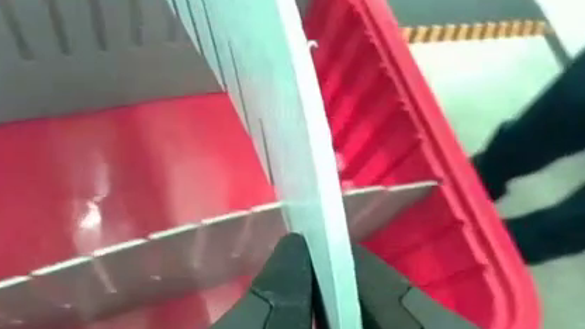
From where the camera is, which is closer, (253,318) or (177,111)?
(253,318)

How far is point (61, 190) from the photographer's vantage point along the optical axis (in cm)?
34.0

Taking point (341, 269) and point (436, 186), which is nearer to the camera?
point (341, 269)

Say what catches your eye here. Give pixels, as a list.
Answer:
- strip (262, 83)

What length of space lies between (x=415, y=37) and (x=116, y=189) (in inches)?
62.96

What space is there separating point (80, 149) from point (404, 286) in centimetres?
34.1

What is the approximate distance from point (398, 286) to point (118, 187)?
0.317 metres

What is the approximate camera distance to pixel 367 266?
8.2cm

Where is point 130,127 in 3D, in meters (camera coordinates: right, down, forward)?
(-0.135, -0.031, 0.375)

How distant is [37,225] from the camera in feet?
1.068

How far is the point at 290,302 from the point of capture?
68 millimetres

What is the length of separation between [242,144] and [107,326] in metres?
0.177

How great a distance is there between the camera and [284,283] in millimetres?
75

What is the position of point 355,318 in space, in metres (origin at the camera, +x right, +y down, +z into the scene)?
(0.009, 0.022, 0.064)

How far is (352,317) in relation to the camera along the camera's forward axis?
0.064 meters

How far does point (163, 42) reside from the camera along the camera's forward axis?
0.336 meters

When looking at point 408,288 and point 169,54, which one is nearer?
point 408,288

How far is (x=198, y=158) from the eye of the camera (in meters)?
0.378
